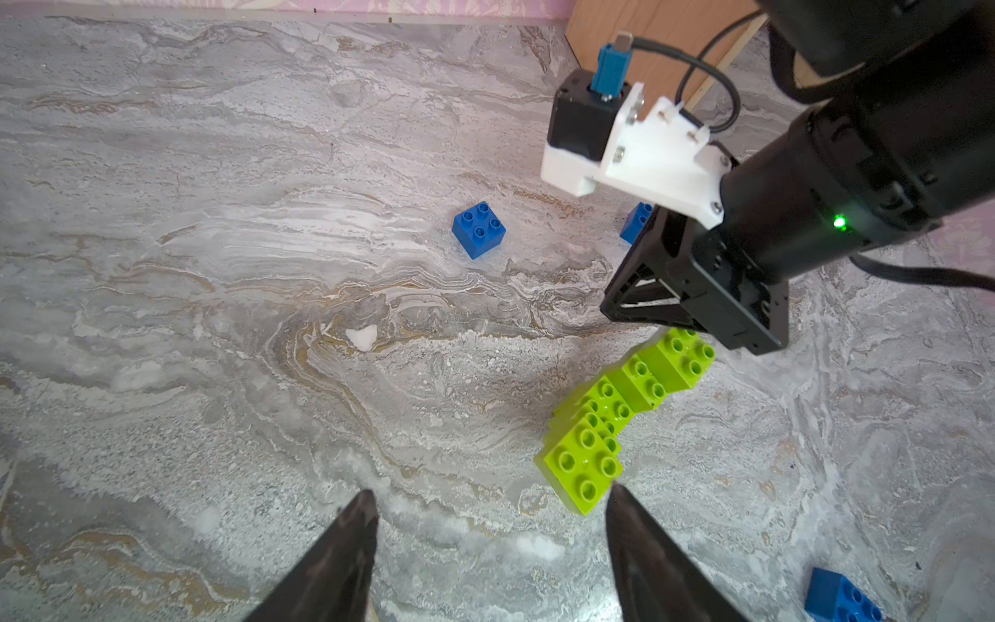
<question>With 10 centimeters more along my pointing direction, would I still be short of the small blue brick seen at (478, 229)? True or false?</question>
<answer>true</answer>
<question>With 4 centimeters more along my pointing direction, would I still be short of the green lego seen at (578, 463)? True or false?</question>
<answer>true</answer>
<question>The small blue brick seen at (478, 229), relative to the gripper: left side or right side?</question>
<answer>The answer is left.</answer>
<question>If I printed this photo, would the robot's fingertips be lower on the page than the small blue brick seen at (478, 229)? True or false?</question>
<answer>True.</answer>
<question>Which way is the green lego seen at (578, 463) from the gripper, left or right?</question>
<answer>The answer is right.</answer>
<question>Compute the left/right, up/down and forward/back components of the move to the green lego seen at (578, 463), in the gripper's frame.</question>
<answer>Shift 4.3 centimeters to the right, 5.8 centimeters down and 6.1 centimeters forward.</answer>
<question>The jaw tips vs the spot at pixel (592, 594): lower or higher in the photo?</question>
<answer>In the photo, the jaw tips appear higher than the spot at pixel (592, 594).</answer>
